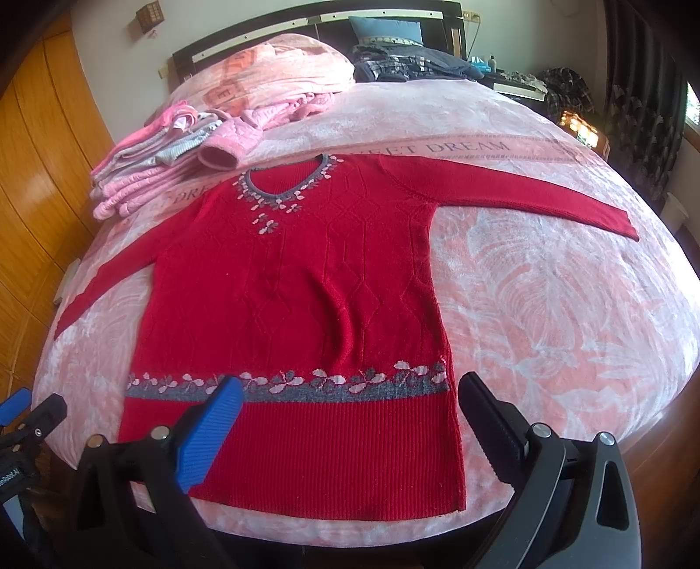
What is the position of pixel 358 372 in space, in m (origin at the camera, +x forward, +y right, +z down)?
(0.246, 0.009, 0.070)

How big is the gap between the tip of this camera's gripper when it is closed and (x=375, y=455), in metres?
0.117

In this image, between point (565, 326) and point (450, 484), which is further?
point (565, 326)

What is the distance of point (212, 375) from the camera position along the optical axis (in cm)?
26.0

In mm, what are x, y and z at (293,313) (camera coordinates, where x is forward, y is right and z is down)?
(291, -61, 17)

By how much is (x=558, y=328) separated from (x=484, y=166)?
0.341 metres

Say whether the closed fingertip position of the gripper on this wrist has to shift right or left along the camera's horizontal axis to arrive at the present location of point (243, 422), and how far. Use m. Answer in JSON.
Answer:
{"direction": "left", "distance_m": 0.104}

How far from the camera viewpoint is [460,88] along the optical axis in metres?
0.844

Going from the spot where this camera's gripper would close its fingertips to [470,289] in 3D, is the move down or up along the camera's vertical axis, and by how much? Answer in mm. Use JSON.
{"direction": "up", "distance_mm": 46}

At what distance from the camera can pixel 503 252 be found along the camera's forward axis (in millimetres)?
294

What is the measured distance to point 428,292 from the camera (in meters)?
0.278

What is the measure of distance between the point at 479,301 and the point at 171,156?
2.434ft

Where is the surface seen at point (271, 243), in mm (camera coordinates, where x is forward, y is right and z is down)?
(357, -108, -76)

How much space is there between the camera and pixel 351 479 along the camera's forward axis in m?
0.185

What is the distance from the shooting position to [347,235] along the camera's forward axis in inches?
13.76

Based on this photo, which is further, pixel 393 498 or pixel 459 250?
pixel 459 250

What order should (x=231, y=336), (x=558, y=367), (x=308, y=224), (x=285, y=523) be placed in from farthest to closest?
(x=308, y=224)
(x=231, y=336)
(x=558, y=367)
(x=285, y=523)

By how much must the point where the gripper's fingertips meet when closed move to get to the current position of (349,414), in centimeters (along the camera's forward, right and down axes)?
(9.1, -0.1, 6.6)

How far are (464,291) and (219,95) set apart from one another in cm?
97.9

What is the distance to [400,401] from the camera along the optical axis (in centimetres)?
21.9

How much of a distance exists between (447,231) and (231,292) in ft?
0.955

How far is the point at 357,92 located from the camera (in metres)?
0.849

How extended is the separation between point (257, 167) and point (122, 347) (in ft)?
1.496

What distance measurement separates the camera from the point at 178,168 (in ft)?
1.835

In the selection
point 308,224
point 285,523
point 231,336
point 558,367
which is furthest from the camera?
point 308,224

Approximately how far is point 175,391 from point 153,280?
21.7 cm

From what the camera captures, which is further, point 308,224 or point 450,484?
point 308,224
